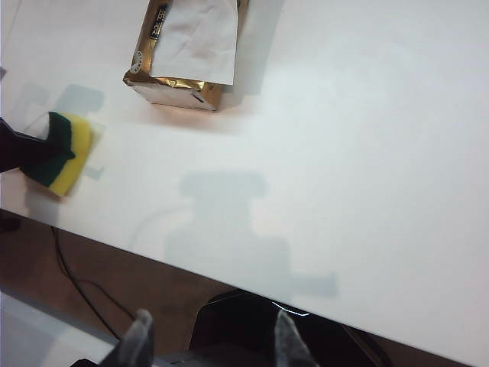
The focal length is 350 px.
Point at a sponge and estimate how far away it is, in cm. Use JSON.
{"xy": [58, 171], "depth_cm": 45.7}
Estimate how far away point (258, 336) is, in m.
0.991
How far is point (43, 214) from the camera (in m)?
0.469
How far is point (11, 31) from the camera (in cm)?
60.0
